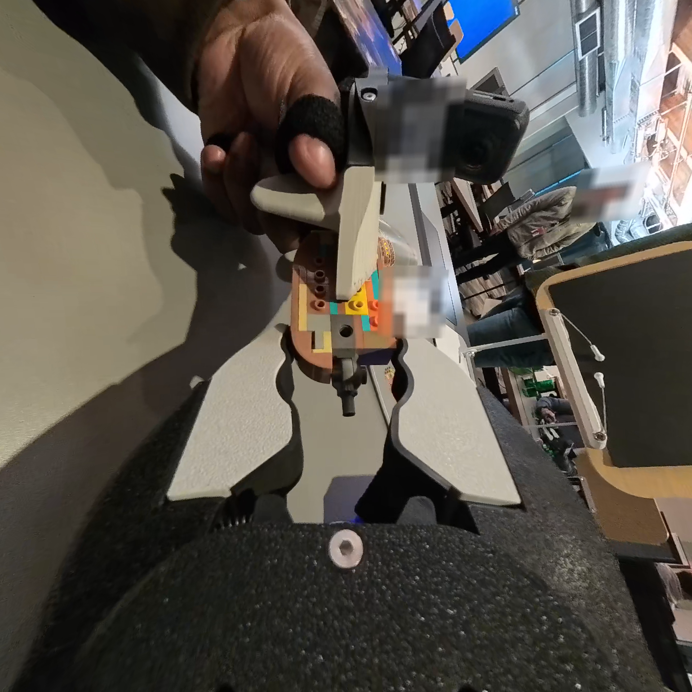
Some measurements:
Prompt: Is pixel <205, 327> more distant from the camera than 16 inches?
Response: no

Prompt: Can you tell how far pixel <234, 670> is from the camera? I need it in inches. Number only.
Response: 1.5

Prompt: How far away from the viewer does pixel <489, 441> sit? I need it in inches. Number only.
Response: 2.9

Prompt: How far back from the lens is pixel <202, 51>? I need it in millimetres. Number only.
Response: 164

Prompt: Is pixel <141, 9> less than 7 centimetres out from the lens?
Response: no

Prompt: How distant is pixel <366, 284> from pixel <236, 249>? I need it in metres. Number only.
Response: 0.133

